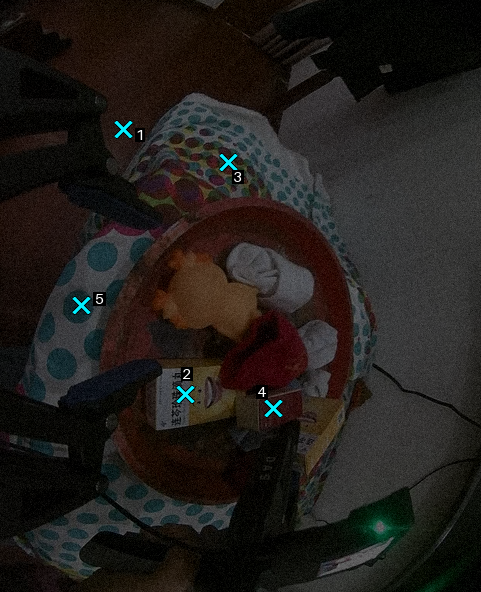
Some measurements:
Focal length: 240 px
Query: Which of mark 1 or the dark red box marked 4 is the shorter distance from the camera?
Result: the dark red box marked 4
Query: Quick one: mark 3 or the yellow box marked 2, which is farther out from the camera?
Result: mark 3
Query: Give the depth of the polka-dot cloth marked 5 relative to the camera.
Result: around 14.4 cm
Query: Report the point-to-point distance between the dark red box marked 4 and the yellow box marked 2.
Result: around 7.2 cm
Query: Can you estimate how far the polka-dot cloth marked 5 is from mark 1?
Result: around 100.6 cm
